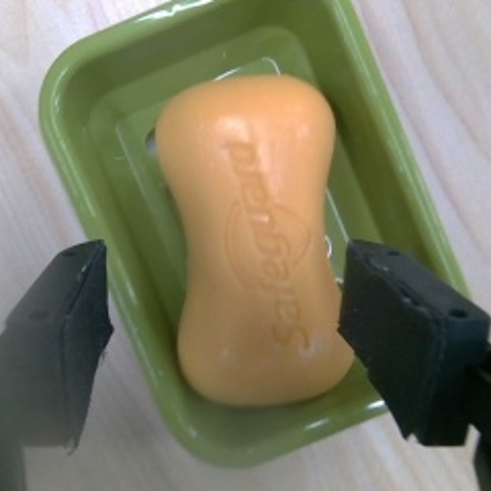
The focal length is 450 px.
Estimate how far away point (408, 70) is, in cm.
16.0
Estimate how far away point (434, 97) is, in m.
0.160
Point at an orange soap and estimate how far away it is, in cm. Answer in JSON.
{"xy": [244, 127], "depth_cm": 12.0}
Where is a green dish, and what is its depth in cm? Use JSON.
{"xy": [197, 41], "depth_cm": 13.9}
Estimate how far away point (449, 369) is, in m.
0.068
